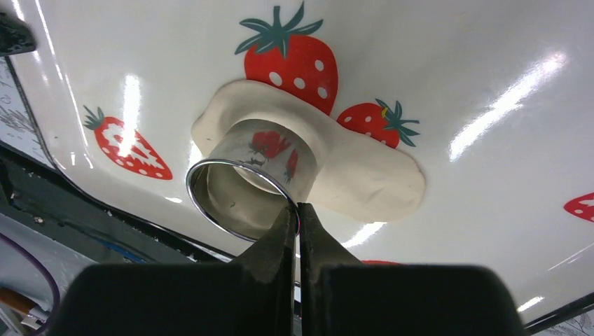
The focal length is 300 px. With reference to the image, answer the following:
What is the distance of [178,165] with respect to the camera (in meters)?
0.206

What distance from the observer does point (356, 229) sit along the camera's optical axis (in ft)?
0.644

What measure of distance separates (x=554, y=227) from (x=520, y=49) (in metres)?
0.099

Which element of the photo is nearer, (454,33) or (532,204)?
(454,33)

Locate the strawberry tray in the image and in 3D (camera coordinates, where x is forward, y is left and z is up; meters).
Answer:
(477, 63), at (0.118, -0.070, 0.043)

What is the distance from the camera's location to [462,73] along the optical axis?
12.2 centimetres

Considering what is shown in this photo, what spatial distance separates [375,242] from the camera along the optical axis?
0.199 m

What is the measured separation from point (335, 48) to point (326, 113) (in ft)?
0.105

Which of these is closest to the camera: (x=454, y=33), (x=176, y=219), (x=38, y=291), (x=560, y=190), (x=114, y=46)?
(x=454, y=33)

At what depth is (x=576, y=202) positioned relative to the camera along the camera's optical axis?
14.2cm

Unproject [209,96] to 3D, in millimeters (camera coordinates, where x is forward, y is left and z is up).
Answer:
(164, 49, 40)

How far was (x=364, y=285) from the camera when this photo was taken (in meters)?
0.032

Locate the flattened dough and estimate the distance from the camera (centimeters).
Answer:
(364,178), 16.6 centimeters

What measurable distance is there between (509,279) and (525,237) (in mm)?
39

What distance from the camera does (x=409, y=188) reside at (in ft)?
0.531

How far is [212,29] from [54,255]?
1.344ft

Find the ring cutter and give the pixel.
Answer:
(270,151)

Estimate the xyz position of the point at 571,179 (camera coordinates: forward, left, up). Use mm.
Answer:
(136, -123, -4)

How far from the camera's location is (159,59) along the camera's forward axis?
0.518ft

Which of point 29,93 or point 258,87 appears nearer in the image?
point 258,87
